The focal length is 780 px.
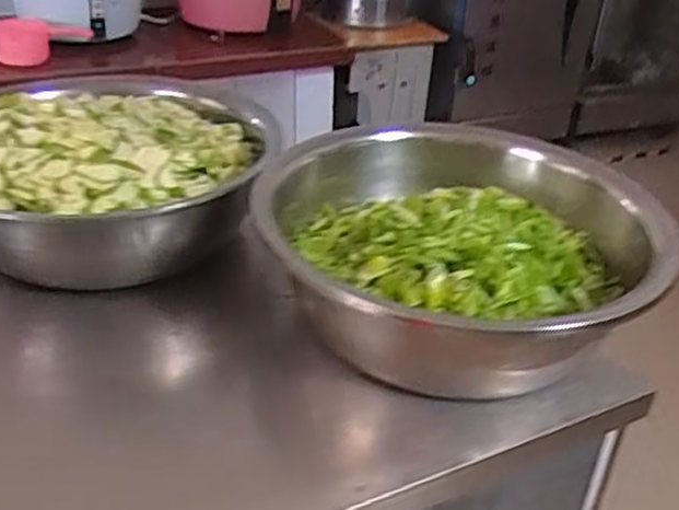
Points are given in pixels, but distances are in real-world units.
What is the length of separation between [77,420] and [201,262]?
28.3 centimetres

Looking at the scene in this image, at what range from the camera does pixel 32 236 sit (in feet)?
3.469

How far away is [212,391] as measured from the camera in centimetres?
104.8

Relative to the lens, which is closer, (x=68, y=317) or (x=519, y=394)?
(x=519, y=394)

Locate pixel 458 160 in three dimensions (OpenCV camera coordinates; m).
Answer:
(0.197, -0.157, 1.288)

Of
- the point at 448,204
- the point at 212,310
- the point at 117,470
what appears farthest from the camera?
the point at 212,310

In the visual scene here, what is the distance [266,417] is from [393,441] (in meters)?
0.173

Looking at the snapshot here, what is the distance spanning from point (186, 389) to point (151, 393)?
47mm

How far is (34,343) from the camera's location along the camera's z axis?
3.702ft

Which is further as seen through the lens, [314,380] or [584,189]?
[584,189]

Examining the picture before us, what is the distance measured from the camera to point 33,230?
103.9cm

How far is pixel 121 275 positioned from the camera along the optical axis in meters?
1.133

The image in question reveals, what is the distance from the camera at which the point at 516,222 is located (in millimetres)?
1047

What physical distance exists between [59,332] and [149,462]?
0.888 ft

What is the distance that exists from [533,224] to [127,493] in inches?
24.21

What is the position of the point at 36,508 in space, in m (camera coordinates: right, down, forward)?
(-0.329, 0.275, 0.836)

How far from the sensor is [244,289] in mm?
1189

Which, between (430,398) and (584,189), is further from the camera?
(584,189)

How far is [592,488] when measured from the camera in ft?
3.748

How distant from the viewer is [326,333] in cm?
98.7

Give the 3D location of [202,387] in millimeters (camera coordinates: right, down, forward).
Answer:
(-185, 180, 1047)

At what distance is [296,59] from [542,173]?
172.2 centimetres

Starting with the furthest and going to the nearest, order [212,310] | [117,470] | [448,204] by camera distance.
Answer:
1. [212,310]
2. [448,204]
3. [117,470]
